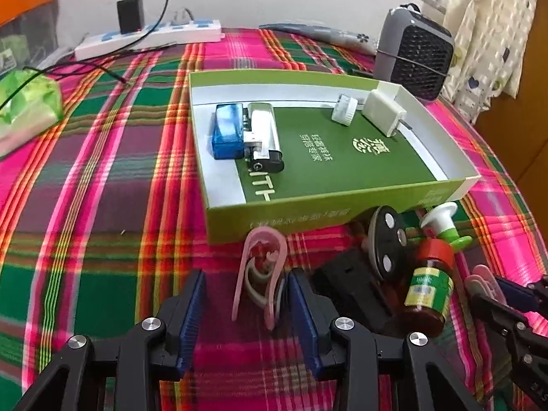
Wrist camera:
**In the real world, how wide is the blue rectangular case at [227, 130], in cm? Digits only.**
2.2

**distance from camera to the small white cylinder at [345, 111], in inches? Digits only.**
7.9

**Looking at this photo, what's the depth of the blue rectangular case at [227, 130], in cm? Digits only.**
17.2

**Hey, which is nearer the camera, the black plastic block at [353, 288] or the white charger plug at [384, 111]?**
black plastic block

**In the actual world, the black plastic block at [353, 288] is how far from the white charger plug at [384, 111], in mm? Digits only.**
184

